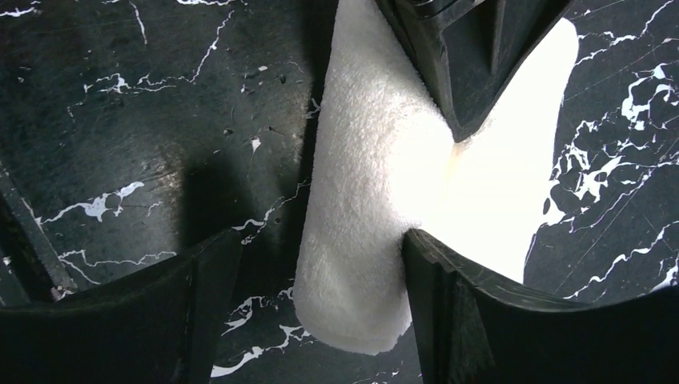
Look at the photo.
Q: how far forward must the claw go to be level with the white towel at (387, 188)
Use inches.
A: 0.3 inches
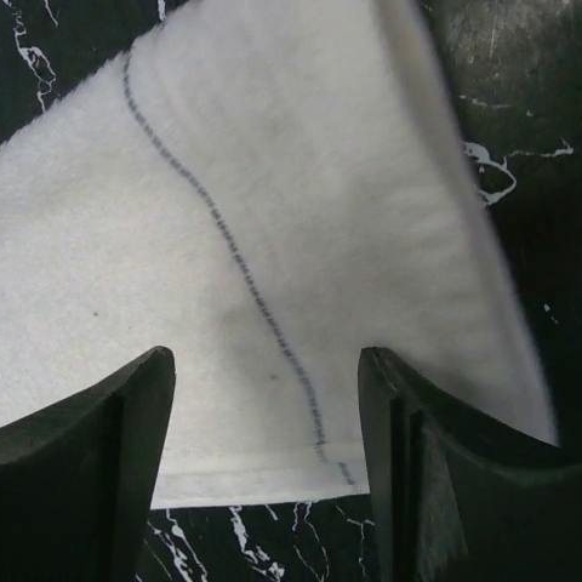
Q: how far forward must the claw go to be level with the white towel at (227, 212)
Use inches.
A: 1.5 inches
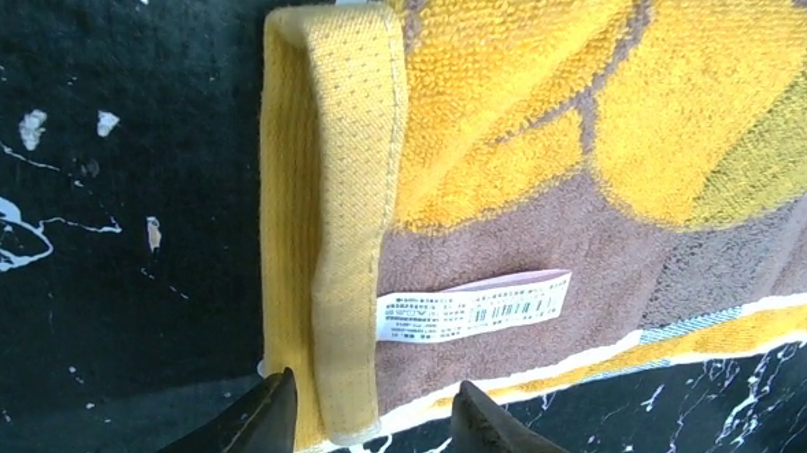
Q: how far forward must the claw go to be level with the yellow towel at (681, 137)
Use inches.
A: 1.7 inches
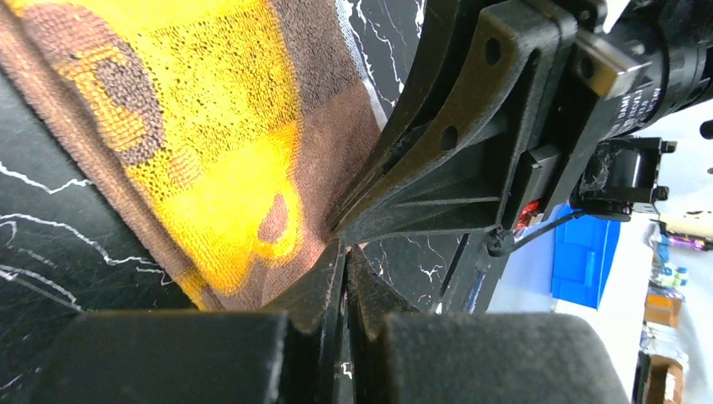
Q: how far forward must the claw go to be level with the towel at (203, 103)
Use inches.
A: 1.3 inches
